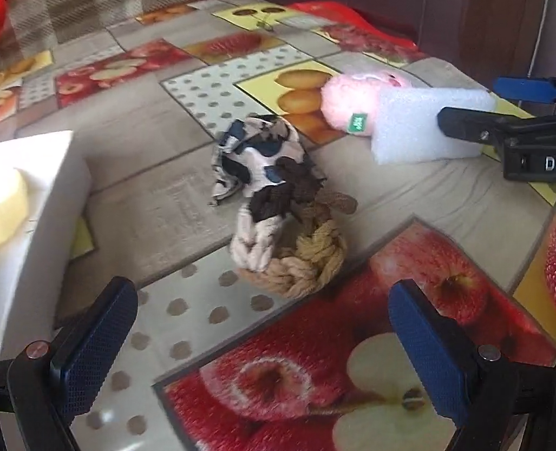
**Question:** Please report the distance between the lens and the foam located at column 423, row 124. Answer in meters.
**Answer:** Depth: 0.190 m.

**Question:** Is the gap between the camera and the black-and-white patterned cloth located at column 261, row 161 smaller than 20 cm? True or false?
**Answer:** true

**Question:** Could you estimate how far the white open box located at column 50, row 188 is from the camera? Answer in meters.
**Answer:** The camera is 0.136 m from the white open box located at column 50, row 188.

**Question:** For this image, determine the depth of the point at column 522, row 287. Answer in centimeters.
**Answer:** Maybe 14.5 cm.

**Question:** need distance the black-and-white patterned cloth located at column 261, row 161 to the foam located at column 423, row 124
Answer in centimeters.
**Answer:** ~10.9 cm

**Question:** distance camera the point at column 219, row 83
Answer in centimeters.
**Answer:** Around 29.0 cm.

